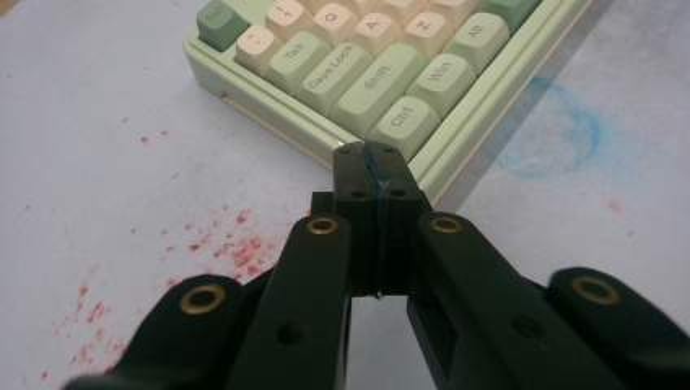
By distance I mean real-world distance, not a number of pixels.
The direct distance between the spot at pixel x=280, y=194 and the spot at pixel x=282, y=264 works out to nine centimetres.
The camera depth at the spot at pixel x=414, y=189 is nine centimetres.
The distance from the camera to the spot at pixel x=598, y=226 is twelve centimetres.
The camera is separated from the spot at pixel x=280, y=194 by sixteen centimetres.
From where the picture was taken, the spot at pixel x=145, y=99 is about twenty centimetres away.
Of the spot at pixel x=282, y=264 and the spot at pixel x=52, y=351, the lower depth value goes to the spot at pixel x=282, y=264.
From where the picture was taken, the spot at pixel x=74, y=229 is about seventeen centimetres away.
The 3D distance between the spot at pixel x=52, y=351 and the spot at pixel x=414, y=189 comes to seventeen centimetres.
